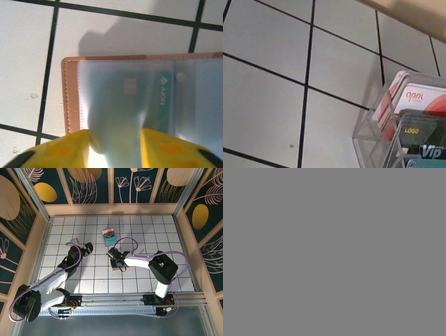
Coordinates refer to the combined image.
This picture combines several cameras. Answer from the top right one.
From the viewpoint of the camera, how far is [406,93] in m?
0.300

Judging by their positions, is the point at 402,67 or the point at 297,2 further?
the point at 402,67

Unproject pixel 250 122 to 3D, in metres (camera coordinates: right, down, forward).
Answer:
(-0.072, 0.033, 0.288)

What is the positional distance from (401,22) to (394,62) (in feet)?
0.341

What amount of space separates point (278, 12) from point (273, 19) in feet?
0.054

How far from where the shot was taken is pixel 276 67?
346mm

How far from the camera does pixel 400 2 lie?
56.2 cm

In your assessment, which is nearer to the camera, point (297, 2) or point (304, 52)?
point (304, 52)

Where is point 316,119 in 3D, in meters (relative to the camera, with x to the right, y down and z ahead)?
(-0.017, 0.034, 0.330)

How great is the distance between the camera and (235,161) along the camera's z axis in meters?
0.259

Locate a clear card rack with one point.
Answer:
(424, 154)

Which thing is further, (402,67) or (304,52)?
(402,67)

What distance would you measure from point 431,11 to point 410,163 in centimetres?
35.2

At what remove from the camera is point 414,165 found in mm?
284

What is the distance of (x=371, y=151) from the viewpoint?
0.314 meters

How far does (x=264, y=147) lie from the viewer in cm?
28.0

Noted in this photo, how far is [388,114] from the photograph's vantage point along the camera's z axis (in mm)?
305

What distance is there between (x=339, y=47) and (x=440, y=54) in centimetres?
19.2
